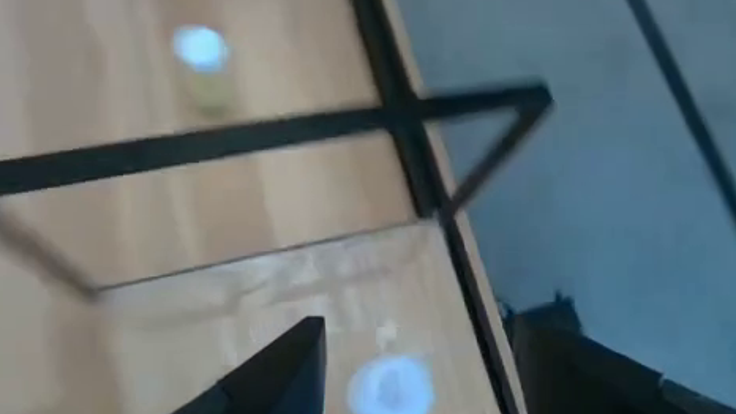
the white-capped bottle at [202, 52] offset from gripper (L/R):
Left 11.1 centimeters.
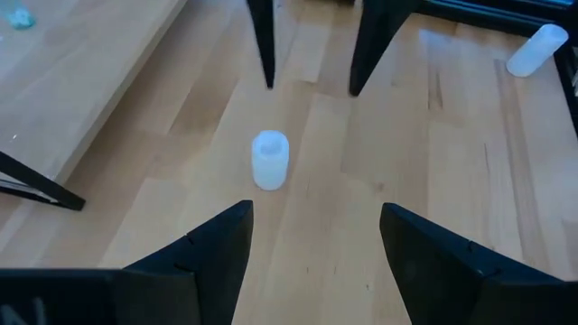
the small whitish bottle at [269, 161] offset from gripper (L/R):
Left 2.9 centimeters.
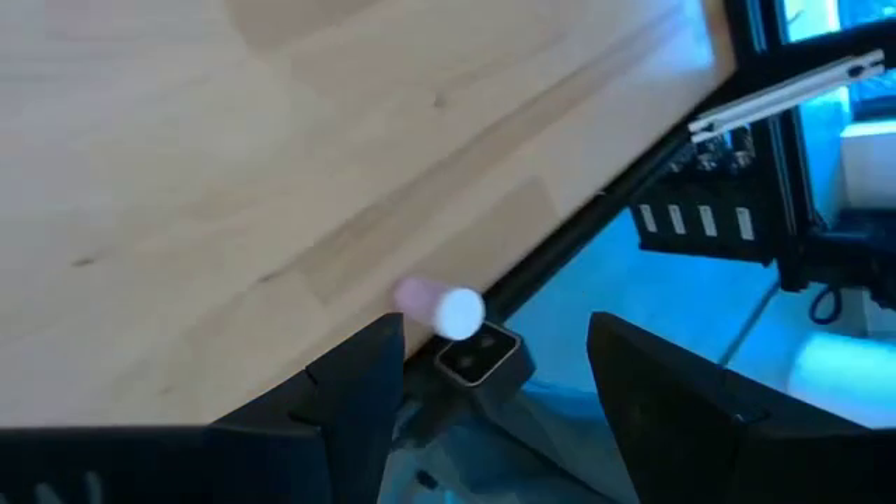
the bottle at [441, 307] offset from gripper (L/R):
Left 1.6 centimeters.
